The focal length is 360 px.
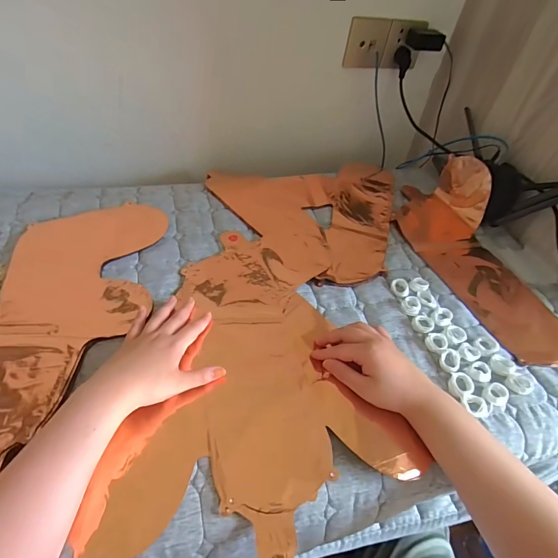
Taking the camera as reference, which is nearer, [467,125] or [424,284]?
[424,284]

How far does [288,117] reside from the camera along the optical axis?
2.741ft

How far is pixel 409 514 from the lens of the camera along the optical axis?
546 mm

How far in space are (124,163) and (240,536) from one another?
2.406ft

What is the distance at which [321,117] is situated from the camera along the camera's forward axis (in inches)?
32.54

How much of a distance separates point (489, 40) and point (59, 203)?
849 mm

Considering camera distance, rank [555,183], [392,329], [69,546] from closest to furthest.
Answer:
[69,546], [392,329], [555,183]

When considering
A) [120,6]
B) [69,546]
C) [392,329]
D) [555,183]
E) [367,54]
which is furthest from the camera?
[367,54]

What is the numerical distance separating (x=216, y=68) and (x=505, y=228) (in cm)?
68.3

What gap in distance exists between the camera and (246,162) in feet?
2.888

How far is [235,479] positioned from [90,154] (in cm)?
69.2

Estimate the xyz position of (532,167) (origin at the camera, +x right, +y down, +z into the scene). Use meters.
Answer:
(0.450, -0.199, 0.645)

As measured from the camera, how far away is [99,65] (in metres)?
0.702

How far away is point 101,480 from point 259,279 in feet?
1.057

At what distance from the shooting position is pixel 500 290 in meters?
0.623

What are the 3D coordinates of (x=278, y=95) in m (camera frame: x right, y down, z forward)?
(-0.001, -0.413, 0.816)

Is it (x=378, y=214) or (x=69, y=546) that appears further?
(x=378, y=214)

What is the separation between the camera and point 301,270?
58.8cm

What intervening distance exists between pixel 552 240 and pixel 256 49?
0.684 meters

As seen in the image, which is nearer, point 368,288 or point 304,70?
point 368,288

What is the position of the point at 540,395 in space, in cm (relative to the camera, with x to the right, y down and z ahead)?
(34.1, 15.2, 47.4)

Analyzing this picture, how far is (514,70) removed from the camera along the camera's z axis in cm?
64.7

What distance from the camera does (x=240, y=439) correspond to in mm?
409
